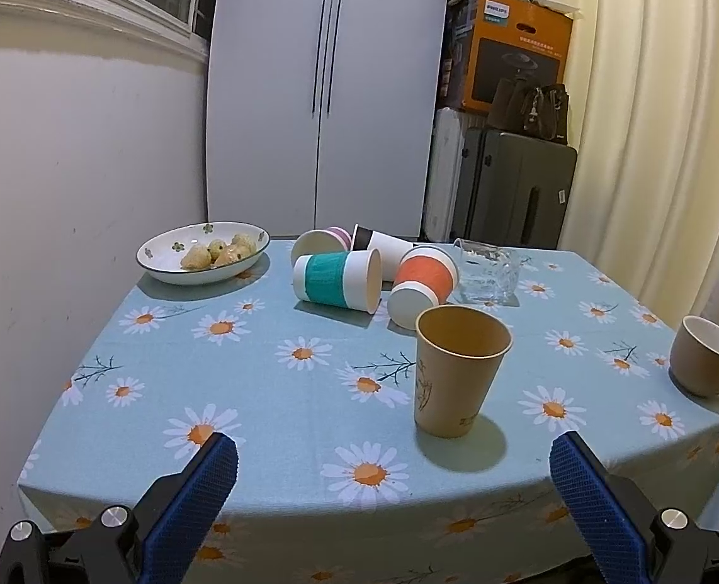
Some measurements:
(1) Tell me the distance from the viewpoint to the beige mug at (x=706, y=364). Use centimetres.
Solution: 29.9 centimetres
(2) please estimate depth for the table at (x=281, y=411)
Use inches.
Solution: 12.1 inches
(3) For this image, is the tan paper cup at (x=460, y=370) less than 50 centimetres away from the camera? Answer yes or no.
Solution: Yes
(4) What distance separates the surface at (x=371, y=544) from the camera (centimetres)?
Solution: 24.8 centimetres
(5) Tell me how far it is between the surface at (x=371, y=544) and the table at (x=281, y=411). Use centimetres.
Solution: 13.0 centimetres
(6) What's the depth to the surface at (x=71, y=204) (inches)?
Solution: 25.5 inches
